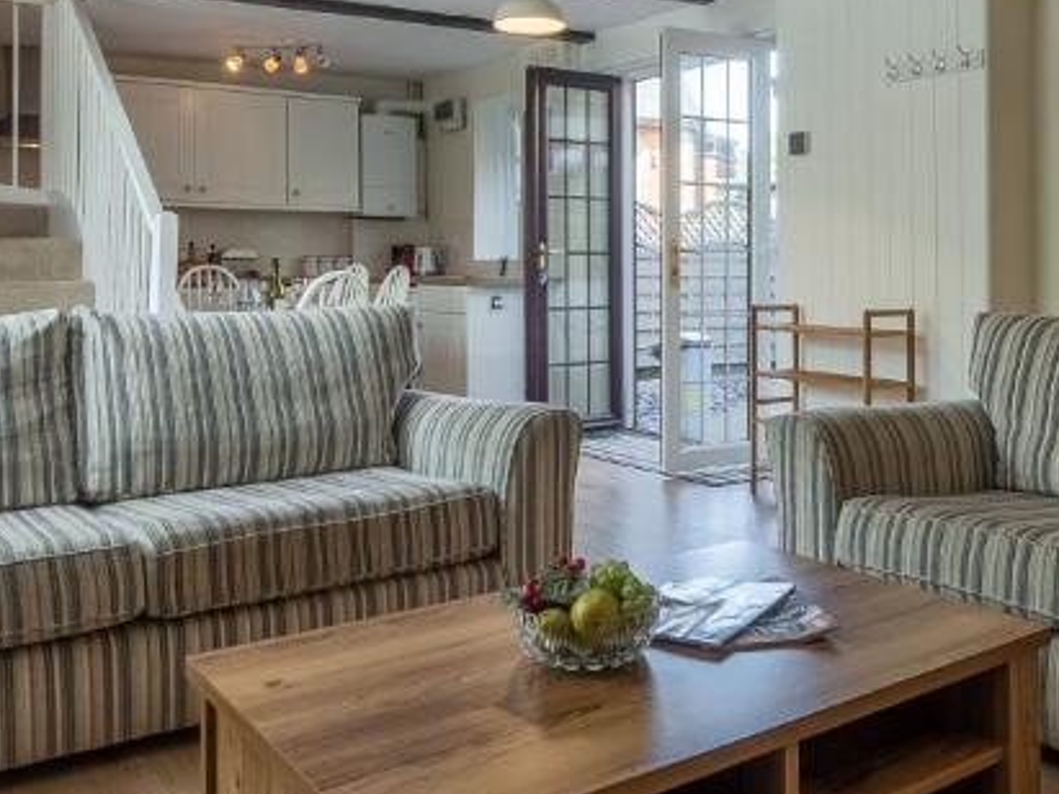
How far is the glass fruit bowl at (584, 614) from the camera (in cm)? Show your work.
Edges: (510, 608), (658, 608)
Physical size ≈ 21.3 cm
Size in pixels = 658 - 510 = 148 px
Focal length ≈ 1140 px
Distance = focal length × physical size / size in pixels = 1140 × 21.3 / 148 = 164.1 cm
